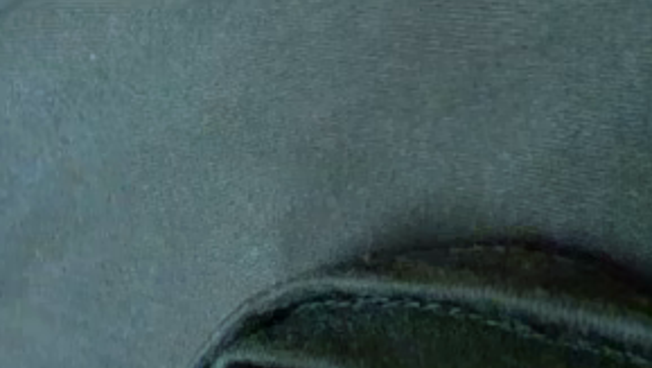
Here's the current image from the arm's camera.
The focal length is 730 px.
- What's the camera's distance to the surface at [605, 152], in meters? Digits only.
= 0.089
- What's the camera's distance to the surface at [366, 10], in meters? Digits only.
= 0.106
- What's the camera's distance to the surface at [30, 283], in meters? Digits only.
= 0.180
- What's the camera's distance to the surface at [37, 240], in meters? Digits only.
= 0.174
- What's the camera's distance to the surface at [454, 53], in meters? Digits only.
= 0.100
- What's the camera's distance to the surface at [102, 290], in meters? Digits only.
= 0.162
- Taking depth into account, what's the distance between the surface at [605, 152] and the surface at [30, 283], in meters? Digits only.
= 0.140
- How far does the camera sit from the surface at [416, 41], in meters? Digits only.
= 0.103
